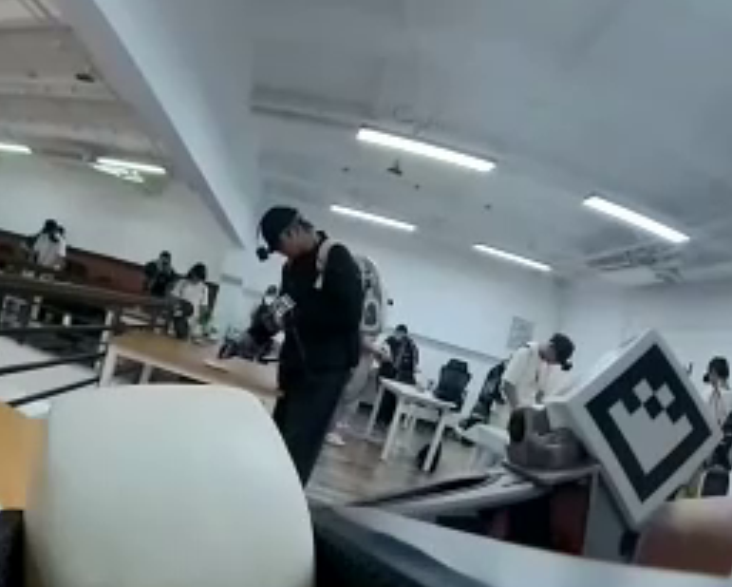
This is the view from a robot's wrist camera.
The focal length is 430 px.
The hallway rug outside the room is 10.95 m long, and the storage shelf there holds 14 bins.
<question>What's the distance to the spot at x=317, y=149 from the camera position? Use a full sentence.</question>
<answer>In this image, the depth of the spot at x=317, y=149 is roughly 6.0 metres.</answer>
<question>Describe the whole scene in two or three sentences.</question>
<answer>A tilted view shows a bright room with white walls, long ceiling lights and several tables. A person in dark clothes and a cap stands near the middle looking down, while other people stand around the room. A black-and-white square marker is in the foreground on the right.</answer>
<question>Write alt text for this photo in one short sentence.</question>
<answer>Several people in caps stand among tables in a bright white room.</answer>
<question>At what distance from the camera does the spot at x=272, y=7 appear? Use a full sentence.</question>
<answer>The spot at x=272, y=7 lies at roughly 3.4 metres from the camera.</answer>
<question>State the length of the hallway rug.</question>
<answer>The hallway rug is 10.95 m long.</answer>
<question>What is the true 3D distance from the spot at x=272, y=52 to the point near x=169, y=554? Use a full sentence.</question>
<answer>distance from the spot at x=272, y=52 to the point near x=169, y=554 is roughly 4.8 metres</answer>
<question>Is the spot at x=272, y=52 less than 10 metres out from the lens? Write 1 for yes and 0 for no.</question>
<answer>1</answer>
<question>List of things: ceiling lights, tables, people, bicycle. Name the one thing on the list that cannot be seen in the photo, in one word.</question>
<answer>Bicycle</answer>
